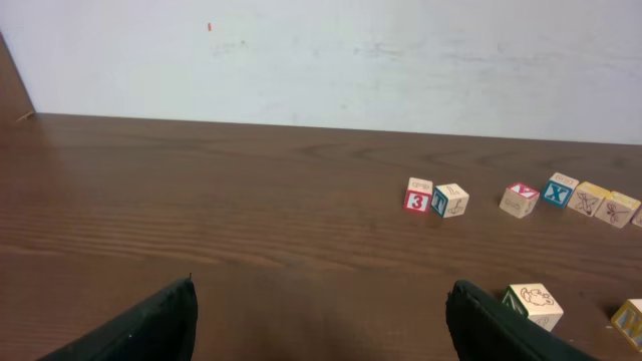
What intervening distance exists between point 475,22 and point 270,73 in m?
0.341

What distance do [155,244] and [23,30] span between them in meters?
0.488

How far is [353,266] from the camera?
0.324m

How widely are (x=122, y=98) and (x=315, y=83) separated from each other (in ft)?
1.159

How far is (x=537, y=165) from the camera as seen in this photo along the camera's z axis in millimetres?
524

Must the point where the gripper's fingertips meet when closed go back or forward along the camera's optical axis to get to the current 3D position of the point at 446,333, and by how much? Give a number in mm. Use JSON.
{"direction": "forward", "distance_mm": 171}

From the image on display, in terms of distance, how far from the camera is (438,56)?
537 millimetres

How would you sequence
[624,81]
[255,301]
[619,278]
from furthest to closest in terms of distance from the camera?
1. [624,81]
2. [619,278]
3. [255,301]

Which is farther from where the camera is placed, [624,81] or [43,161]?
[624,81]

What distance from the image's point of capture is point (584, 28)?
0.510m

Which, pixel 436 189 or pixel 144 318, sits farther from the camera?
pixel 436 189

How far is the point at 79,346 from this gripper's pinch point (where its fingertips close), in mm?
57

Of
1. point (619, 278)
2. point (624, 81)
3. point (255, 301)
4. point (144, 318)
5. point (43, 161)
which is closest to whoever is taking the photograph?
point (144, 318)

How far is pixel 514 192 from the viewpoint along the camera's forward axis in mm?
399

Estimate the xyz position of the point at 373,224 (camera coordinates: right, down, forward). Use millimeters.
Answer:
(58, 50, 382)

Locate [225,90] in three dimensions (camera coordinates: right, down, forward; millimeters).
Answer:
(-174, -160, 576)

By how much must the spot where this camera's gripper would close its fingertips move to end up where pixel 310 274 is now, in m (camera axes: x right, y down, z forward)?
(-0.012, 0.056, 0.218)

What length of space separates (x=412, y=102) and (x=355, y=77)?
0.113 m

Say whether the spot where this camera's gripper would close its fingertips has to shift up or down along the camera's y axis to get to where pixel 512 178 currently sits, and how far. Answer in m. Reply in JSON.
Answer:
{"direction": "up", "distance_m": 0.037}

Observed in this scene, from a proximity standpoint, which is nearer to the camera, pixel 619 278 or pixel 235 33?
pixel 619 278

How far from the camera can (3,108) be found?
55.7cm

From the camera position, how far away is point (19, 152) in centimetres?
48.0

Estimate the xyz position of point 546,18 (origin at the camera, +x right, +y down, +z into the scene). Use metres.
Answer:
(0.348, -0.255, 0.504)

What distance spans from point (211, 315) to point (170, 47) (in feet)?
1.507

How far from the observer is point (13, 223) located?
0.352 metres

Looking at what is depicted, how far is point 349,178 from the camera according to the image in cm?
46.2

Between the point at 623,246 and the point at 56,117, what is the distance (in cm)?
88.8
